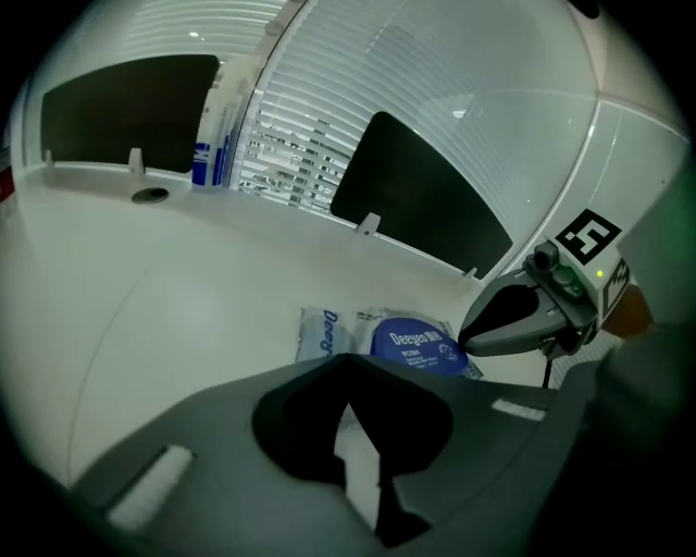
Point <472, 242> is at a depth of 48.8 centimetres.
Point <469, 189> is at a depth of 35.4 centimetres.
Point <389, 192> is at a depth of 32.9 centimetres.
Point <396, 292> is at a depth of 25.2 centimetres.
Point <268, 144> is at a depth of 24.6 centimetres.
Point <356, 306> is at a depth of 18.8 centimetres.
